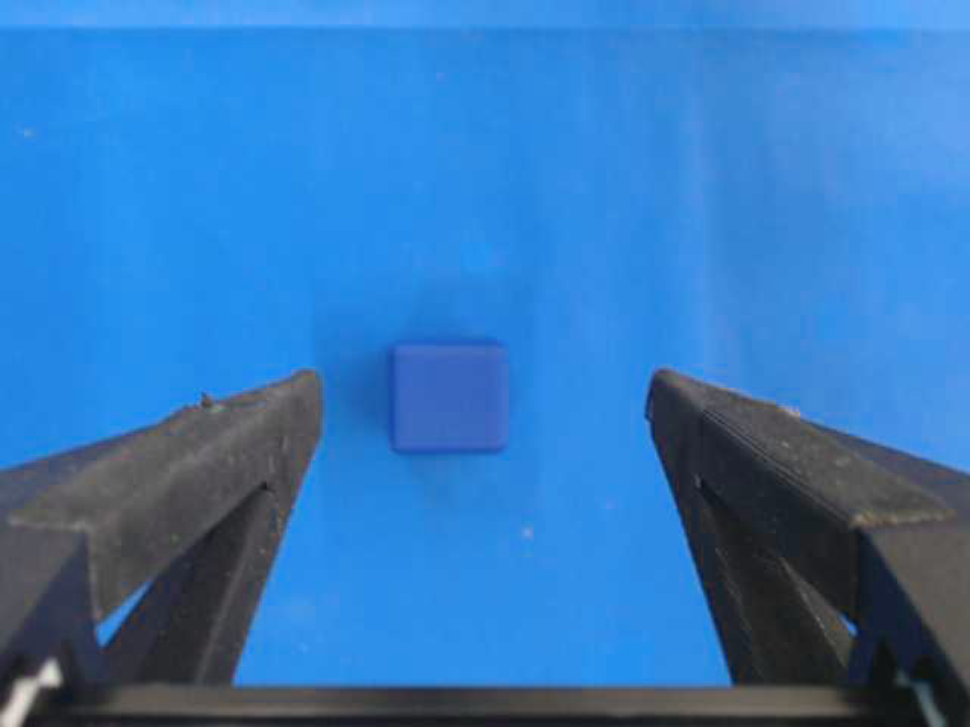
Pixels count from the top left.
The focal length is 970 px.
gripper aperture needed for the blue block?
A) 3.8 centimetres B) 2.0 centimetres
A) 3.8 centimetres
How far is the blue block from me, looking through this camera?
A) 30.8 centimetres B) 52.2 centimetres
A) 30.8 centimetres
